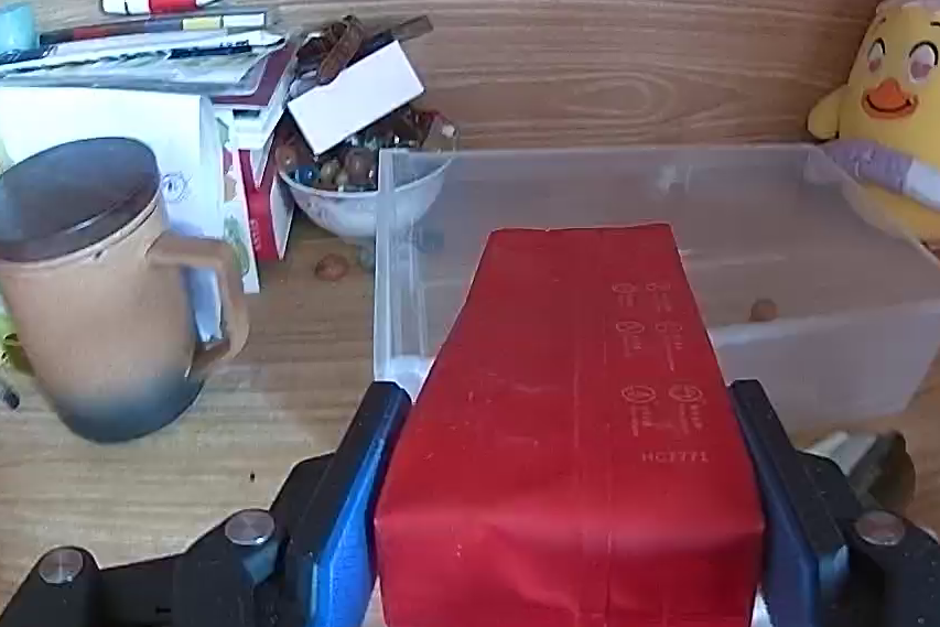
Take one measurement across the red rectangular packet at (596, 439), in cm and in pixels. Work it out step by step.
Physical span ≈ 5.3 cm
Opposite edges: (400, 439), (741, 439)
Apparent span = 741 - 400 = 341 px
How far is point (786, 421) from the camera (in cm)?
28.6
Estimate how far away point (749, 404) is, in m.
0.105
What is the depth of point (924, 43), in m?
0.389
